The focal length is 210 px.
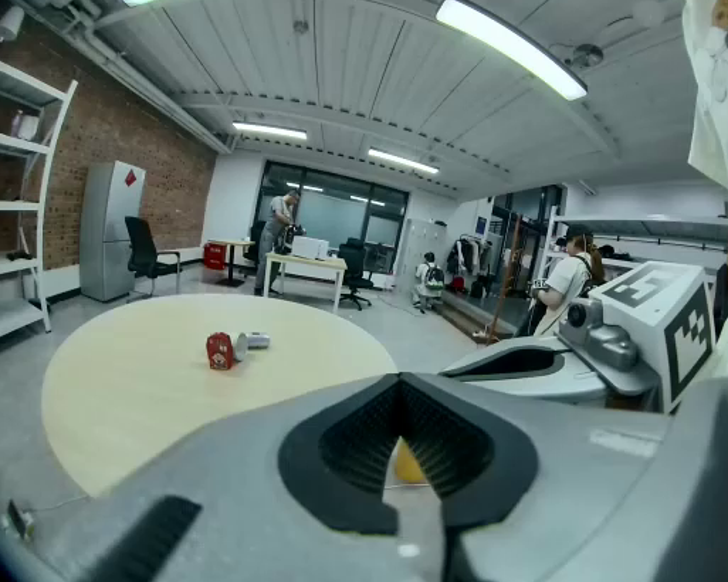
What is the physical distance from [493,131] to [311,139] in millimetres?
3174

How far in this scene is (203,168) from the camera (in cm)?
354.8

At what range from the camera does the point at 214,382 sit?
42.1 centimetres

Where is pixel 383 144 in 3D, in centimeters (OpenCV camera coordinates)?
(28.3, -248.9, 315.6)

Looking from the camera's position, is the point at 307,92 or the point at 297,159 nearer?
the point at 307,92

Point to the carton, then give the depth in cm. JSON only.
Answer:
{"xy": [220, 352], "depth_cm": 46.0}

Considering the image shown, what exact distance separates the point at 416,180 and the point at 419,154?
1243 millimetres

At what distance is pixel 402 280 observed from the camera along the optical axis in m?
4.554

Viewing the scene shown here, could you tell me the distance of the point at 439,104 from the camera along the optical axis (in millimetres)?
1809

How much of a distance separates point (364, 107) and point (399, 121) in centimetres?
51.7

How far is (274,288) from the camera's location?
139.86 inches

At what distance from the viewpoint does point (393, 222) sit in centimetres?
491.6

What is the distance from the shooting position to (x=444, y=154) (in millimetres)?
2684

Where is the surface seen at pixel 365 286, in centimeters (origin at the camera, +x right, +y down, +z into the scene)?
(2.2, -7.8, 341.7)

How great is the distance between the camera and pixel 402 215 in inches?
192.28

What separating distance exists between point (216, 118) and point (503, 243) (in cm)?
728.7

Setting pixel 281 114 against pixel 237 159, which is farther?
pixel 237 159

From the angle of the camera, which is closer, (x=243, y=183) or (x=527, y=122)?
(x=527, y=122)
